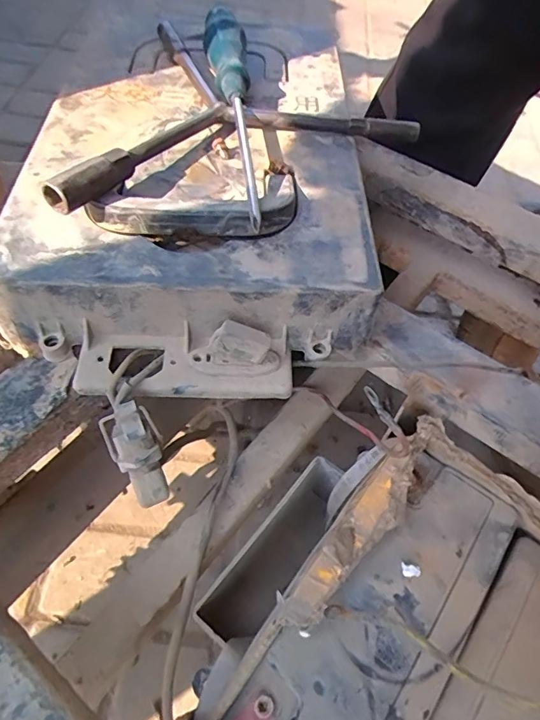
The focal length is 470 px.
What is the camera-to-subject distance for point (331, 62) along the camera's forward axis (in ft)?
1.240

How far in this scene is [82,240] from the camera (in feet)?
0.818

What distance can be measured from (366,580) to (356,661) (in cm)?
3.5

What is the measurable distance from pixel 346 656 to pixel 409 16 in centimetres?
171.9

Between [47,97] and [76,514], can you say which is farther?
[47,97]

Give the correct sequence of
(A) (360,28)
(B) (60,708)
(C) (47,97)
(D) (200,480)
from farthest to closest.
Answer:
(A) (360,28)
(C) (47,97)
(D) (200,480)
(B) (60,708)

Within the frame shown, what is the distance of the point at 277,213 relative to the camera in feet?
0.840

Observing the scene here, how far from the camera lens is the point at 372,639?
21.9cm

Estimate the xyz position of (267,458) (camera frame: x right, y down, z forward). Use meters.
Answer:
(-0.002, 0.064, 0.305)

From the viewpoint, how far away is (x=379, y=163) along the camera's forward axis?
391mm

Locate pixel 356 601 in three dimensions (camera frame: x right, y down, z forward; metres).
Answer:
(0.042, 0.117, 0.228)

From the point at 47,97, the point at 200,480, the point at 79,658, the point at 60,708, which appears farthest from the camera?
the point at 47,97

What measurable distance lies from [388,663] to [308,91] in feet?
1.211

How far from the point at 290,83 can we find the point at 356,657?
0.377 m

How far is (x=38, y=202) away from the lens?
263 mm

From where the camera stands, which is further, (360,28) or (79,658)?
(360,28)

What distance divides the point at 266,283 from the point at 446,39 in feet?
0.825

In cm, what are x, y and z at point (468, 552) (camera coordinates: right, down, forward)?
(10.3, 10.0, 24.3)

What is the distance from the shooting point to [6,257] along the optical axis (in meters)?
0.239

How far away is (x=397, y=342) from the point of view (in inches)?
11.30

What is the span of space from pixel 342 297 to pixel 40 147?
208 mm

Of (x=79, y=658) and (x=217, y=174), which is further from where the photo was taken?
(x=217, y=174)

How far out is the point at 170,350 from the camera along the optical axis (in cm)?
26.4
